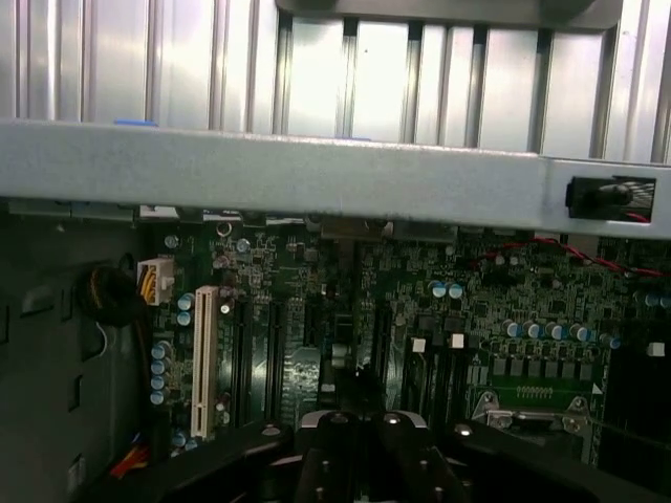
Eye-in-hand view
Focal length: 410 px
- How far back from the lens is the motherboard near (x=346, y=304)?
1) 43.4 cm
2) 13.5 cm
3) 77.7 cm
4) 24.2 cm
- 4
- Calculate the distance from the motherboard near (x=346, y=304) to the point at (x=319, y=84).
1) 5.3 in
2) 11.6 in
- 1
